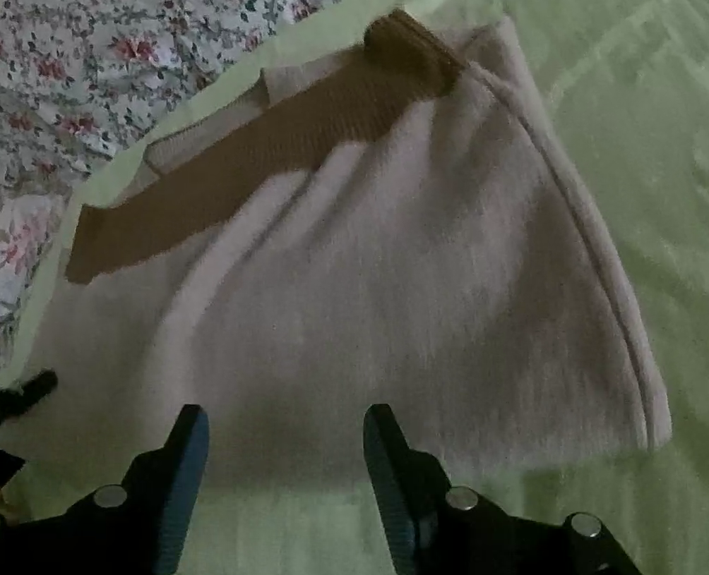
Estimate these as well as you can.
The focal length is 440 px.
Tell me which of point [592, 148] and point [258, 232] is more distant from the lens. point [258, 232]
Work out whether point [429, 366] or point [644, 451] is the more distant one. point [429, 366]
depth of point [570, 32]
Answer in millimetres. 212
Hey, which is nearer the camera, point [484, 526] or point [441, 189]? point [484, 526]
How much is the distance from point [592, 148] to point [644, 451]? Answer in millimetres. 136
